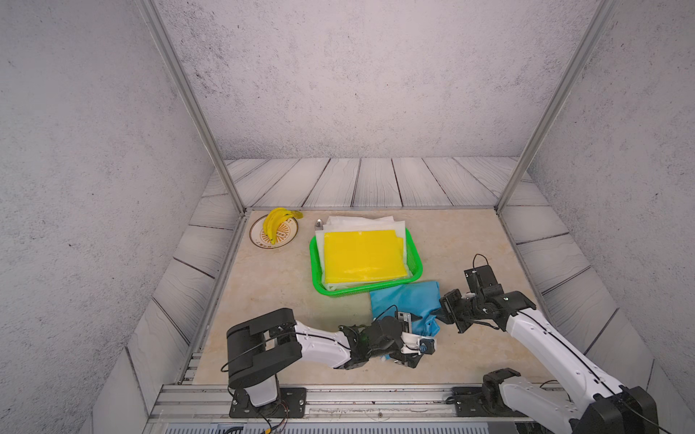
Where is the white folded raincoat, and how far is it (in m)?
(332, 224), 1.012 m
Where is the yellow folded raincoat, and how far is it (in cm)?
(357, 254), 96.2 cm
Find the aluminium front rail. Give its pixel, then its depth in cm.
(432, 408), 74.2 cm
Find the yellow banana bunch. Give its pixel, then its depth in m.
(275, 216), 1.124 m
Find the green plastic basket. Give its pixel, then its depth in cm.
(415, 262), 93.7 cm
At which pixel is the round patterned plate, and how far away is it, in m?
(287, 232), 1.146 m
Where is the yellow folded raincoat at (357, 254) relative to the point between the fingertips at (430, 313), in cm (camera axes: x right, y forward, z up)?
-21.3, 15.7, 16.0
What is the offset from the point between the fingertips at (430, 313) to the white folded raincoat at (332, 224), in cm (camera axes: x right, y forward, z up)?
-30.5, 20.7, 26.5
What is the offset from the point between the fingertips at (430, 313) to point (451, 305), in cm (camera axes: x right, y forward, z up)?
3.3, -8.6, 4.8
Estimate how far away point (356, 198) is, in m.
1.235
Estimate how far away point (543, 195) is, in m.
0.990
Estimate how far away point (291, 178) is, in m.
1.155
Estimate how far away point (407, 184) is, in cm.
117.7
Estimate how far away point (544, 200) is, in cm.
98.4
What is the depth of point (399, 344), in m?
0.618
